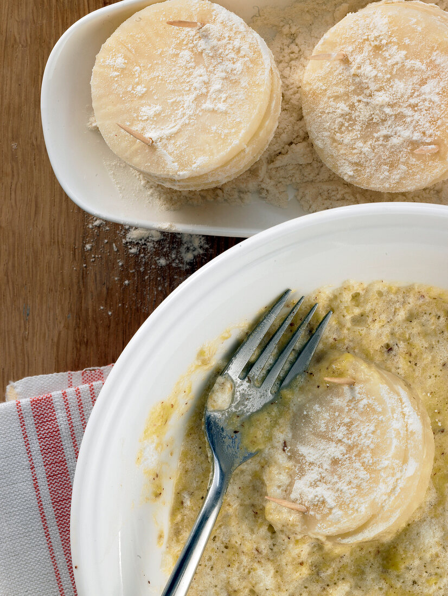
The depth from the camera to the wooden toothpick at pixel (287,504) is 13.4 in.
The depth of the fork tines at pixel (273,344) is 13.7 in.
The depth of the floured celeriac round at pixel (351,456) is 13.4 in.
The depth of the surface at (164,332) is 12.8 in.
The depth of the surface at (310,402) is 13.7 in.
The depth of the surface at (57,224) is 15.7 in.
